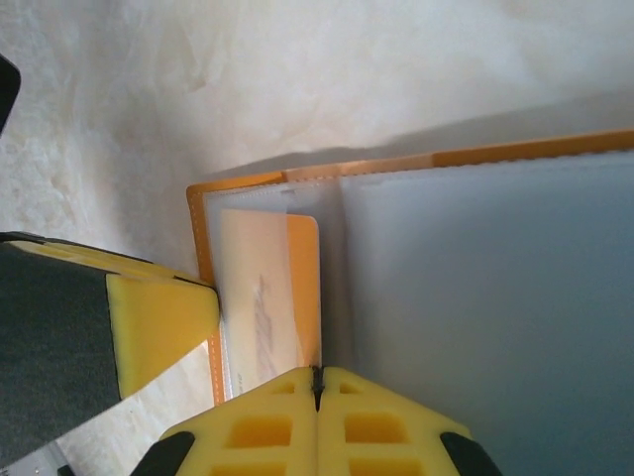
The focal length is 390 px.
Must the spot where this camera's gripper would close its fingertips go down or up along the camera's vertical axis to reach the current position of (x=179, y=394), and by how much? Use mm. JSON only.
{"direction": "down", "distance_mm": 39}

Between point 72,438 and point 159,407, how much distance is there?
26.0 cm

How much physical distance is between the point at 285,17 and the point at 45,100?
0.771 ft

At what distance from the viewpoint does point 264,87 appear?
0.112 m

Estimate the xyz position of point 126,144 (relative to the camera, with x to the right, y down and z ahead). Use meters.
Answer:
(-0.090, -0.046, 0.183)

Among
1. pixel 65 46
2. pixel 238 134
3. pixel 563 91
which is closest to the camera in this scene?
pixel 563 91

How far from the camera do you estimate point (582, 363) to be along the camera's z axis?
0.060 metres

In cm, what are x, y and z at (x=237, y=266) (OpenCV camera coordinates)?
(-2.6, 0.8, 12.8)

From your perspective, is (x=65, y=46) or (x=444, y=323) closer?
(x=444, y=323)

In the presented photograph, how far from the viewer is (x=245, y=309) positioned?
127 mm

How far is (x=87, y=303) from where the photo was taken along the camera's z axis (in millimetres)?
104

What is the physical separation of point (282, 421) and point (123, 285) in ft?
0.211

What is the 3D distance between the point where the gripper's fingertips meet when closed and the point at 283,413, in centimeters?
2.5

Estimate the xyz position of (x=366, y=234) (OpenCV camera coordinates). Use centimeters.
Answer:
(1.0, -0.2, 8.3)

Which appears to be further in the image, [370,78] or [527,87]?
[370,78]

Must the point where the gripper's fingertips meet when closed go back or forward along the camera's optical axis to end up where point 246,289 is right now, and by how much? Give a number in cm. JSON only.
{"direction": "forward", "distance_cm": 3.1}

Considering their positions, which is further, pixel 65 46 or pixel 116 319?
pixel 65 46

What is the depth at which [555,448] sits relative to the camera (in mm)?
64

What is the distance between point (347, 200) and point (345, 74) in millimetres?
32

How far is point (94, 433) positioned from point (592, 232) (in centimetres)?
38.5

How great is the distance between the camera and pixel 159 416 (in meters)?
0.214

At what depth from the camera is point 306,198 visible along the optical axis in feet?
0.317

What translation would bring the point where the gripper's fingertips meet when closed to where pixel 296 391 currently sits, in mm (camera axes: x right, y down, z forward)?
(-5, -5, -15)

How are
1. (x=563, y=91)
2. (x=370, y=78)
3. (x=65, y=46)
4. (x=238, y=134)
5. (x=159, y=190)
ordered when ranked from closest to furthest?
(x=563, y=91) → (x=370, y=78) → (x=238, y=134) → (x=159, y=190) → (x=65, y=46)

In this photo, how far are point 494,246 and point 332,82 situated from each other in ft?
0.185

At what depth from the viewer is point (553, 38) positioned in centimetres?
6.4

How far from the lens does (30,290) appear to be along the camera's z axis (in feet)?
0.328
